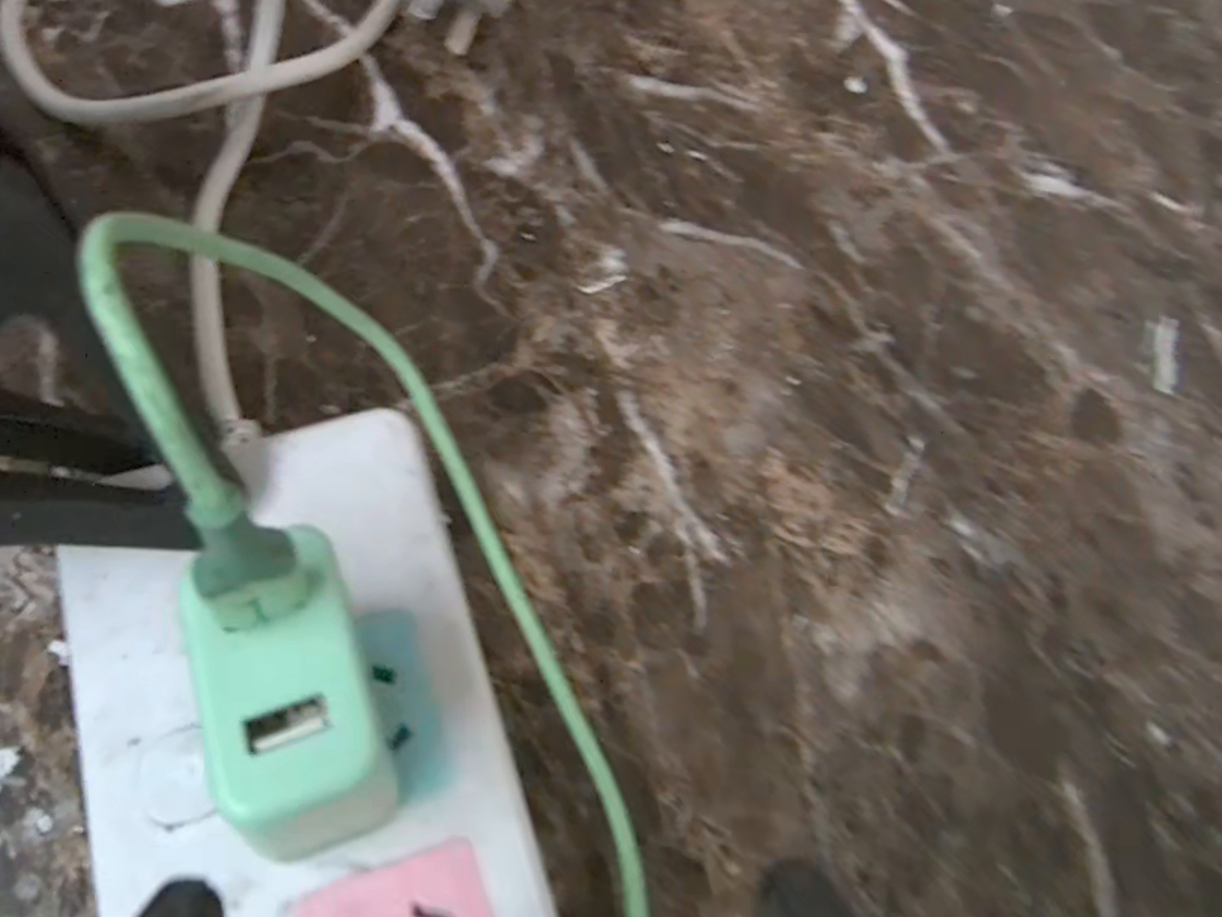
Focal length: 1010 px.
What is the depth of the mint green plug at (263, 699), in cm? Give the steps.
Actual size ≈ 2.5 cm
Edges: (200, 717), (367, 672)
Apparent size = √((367 − 200)² + (717 − 672)²) = 173 px
Distance from the camera = focal length × actual size ÷ apparent size = 1010 × 2.5 ÷ 173 = 14.6 cm
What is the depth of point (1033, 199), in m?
0.32
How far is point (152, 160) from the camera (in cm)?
28.9
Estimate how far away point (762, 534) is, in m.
0.26
